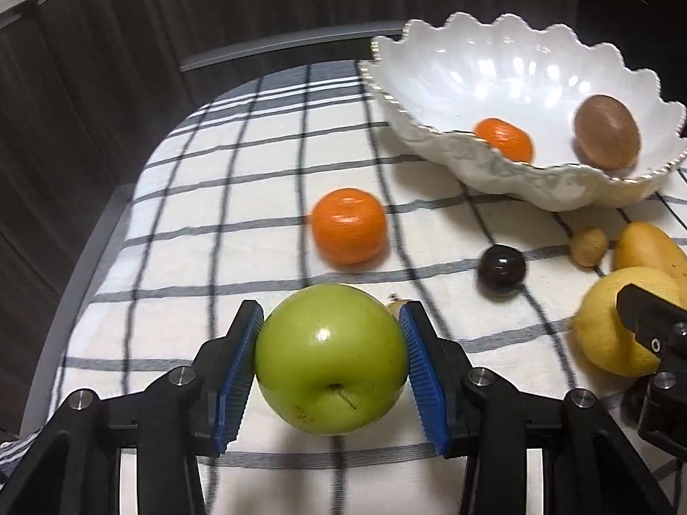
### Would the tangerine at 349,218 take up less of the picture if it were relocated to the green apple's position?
No.

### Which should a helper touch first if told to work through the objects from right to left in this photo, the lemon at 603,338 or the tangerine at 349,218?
The lemon.

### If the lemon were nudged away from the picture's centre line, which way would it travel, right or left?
Right.

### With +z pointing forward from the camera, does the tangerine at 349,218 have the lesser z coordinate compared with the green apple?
No.

